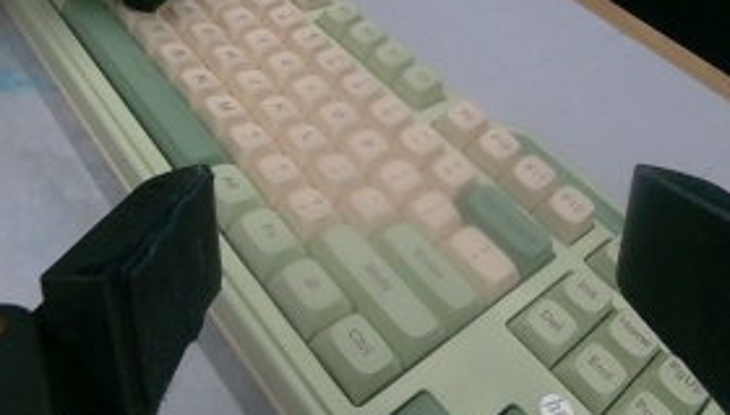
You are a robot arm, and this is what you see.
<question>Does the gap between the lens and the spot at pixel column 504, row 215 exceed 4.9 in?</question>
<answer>yep</answer>
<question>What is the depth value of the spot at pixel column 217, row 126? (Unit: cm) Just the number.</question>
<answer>21.3</answer>
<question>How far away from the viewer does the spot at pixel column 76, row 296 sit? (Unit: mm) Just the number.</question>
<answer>65</answer>
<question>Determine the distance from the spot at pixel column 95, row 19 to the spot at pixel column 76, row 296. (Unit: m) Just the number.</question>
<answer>0.212</answer>
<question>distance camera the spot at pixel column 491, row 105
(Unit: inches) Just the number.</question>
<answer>12.6</answer>
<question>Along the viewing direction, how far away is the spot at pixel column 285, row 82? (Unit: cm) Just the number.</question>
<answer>24.0</answer>
